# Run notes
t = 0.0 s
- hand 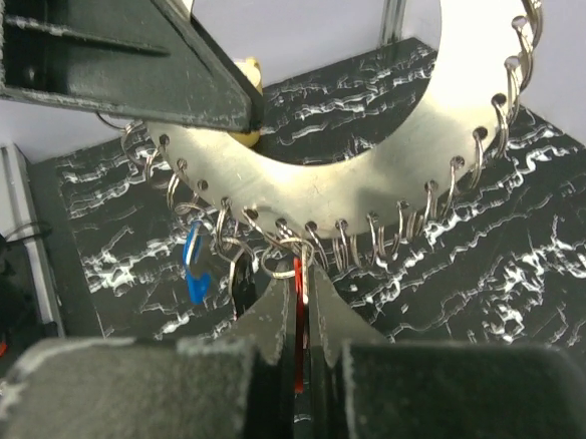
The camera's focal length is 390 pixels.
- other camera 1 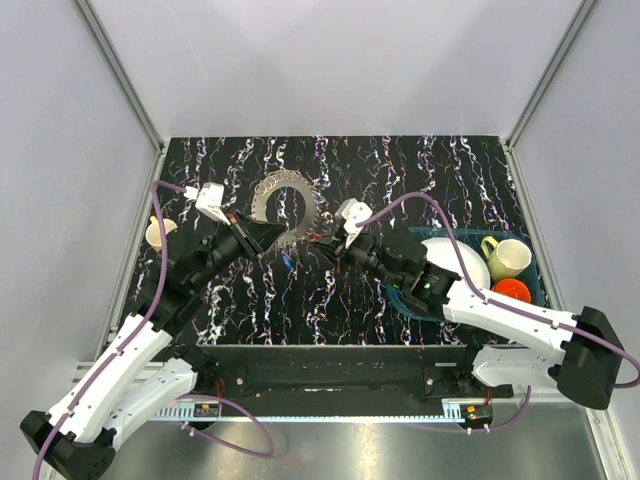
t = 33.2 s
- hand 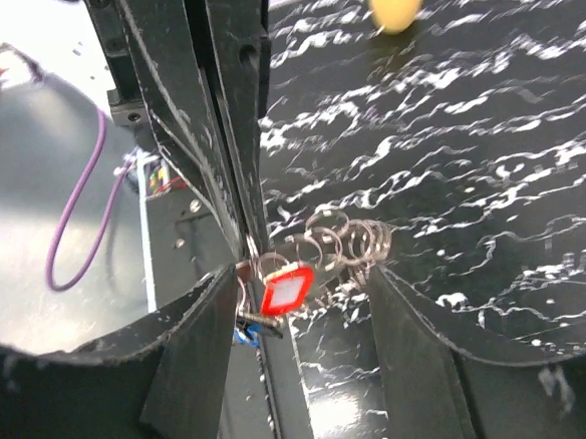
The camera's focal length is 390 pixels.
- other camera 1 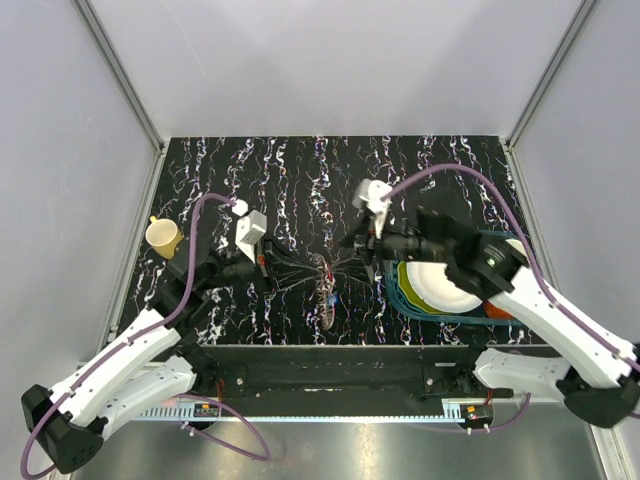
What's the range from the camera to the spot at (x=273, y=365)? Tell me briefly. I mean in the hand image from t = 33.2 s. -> About 45.7 centimeters.
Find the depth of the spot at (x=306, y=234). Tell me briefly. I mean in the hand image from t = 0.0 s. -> 14.7 centimeters or so.
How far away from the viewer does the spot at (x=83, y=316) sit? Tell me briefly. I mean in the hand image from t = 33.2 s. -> About 52.3 centimeters.
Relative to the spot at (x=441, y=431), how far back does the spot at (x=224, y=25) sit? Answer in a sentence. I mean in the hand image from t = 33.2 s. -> The spot at (x=224, y=25) is farther by 7.4 centimeters.
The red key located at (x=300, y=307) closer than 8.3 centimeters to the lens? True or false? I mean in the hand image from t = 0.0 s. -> false
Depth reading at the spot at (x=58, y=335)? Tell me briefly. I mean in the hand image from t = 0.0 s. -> 42.4 centimeters from the camera.
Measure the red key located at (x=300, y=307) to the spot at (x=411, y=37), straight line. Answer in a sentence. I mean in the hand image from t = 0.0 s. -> I get 82.4 centimeters.
